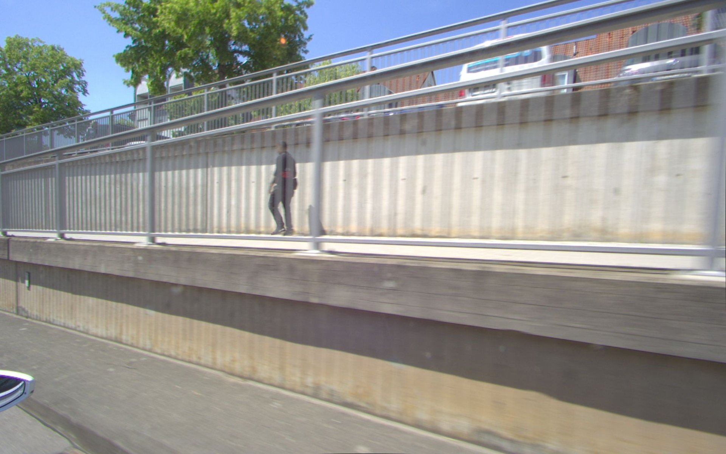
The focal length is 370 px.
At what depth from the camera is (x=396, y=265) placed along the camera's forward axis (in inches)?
97.6

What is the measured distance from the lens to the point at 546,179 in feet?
17.5

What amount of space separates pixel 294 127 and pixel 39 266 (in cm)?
549

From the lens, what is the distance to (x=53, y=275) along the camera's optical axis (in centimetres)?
555

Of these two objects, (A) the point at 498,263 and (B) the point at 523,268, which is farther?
(A) the point at 498,263

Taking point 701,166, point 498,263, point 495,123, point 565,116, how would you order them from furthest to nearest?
point 701,166 > point 498,263 > point 495,123 > point 565,116

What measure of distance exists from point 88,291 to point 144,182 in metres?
1.86

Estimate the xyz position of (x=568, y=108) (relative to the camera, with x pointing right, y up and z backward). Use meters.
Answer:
(1.13, 0.67, -2.05)

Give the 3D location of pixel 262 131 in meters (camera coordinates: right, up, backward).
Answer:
(-0.90, 0.87, -3.30)

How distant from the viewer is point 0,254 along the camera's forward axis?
6.41 meters

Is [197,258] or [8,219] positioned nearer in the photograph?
[197,258]

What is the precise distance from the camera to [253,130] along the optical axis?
134 inches

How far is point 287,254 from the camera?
3.08 m

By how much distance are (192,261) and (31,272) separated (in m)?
4.51

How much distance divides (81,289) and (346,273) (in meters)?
4.44

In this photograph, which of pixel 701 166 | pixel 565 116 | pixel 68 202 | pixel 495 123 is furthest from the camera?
pixel 68 202

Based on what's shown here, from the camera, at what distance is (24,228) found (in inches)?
249

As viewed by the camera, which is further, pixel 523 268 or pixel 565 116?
pixel 523 268

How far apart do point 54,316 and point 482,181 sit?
677cm

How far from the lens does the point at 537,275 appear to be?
79.2 inches

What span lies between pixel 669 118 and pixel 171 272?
238 inches

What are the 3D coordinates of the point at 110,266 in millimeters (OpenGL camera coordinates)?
(-3033, -379, -4445)

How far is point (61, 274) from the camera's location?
5.40 m
